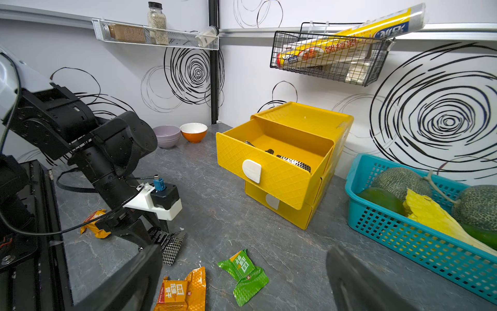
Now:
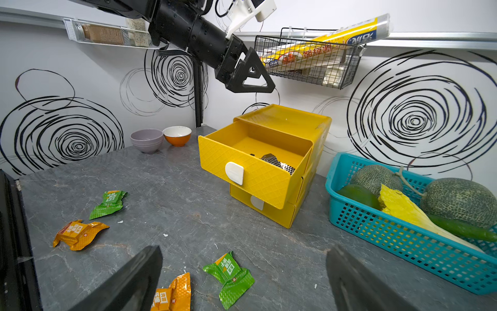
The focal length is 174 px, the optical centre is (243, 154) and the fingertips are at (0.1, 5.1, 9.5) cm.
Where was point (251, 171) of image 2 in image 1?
[268, 169]
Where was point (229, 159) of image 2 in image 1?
[247, 156]
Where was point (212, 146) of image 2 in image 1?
[229, 142]
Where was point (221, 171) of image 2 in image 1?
[238, 169]
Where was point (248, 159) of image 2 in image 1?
[266, 157]
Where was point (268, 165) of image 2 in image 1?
[287, 164]
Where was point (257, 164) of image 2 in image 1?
[276, 162]
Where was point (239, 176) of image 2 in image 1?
[257, 174]
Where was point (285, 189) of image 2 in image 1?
[305, 189]
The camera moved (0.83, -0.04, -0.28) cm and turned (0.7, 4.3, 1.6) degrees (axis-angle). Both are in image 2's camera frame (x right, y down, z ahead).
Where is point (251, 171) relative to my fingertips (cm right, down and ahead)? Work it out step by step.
Match in image 1: (268, 169)
Lens distortion: small
Corrected for the turn = (268, 169) rotated by (-0.7, -4.3, -1.6) degrees = (255, 170)
Shift in x = 255 - 251 = 4 px, too small to triangulate
Depth ~ 28.2 cm
Right of the camera ~ 1.2 cm
Down from the camera ~ 2.5 cm
Offset = (right, down, depth) - fingertips = (1.2, 2.5, 28.2) - (0.1, 5.1, 9.5) = (1.1, -2.6, 18.7) cm
Between the fingers? no
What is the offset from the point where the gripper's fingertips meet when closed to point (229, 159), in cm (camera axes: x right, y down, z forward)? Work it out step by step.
Match in image 1: (247, 156)
Lens distortion: small
Corrected for the turn = (247, 156) rotated by (-0.7, -4.3, -1.6) degrees = (234, 158)
Shift in x = 234 - 229 = 5 px, too small to triangulate
Depth ~ 30.0 cm
Right of the camera ~ -2.4 cm
Down from the camera ~ 0.7 cm
Offset = (right, down, depth) - fingertips = (-2.4, 0.7, 30.0) - (0.1, 5.1, 9.5) = (-2.5, -4.4, 20.5) cm
Between the fingers? no
